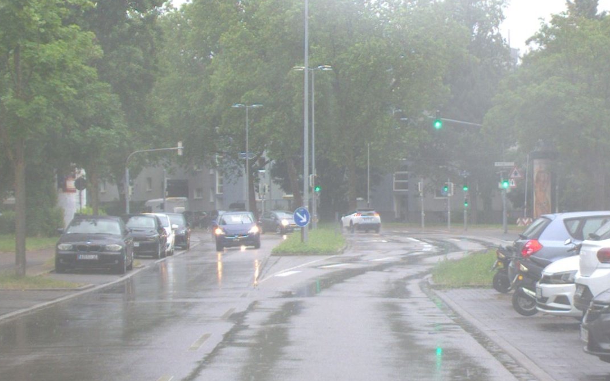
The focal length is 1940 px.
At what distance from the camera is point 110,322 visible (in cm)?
4713

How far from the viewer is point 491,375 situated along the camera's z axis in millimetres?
17671

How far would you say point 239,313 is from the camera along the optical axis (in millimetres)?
27447

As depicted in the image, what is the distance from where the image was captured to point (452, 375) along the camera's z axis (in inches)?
693

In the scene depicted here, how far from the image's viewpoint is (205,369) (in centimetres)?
1832

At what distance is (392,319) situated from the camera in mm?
26128

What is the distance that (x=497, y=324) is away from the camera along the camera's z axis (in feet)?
82.5

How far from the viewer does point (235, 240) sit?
7477cm
